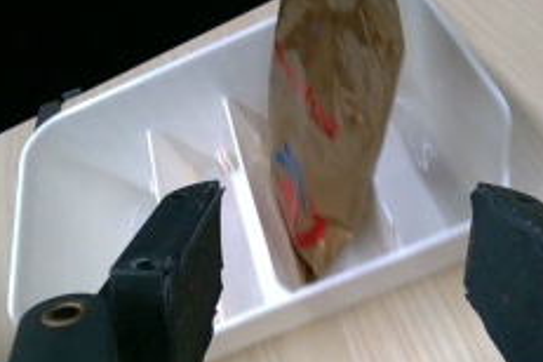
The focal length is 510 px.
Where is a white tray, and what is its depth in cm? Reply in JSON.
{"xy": [170, 132], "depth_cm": 32.1}
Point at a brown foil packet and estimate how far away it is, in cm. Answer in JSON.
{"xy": [339, 34], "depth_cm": 19.8}
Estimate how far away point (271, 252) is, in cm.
26.5
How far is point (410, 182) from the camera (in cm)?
31.0
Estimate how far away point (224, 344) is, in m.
0.257
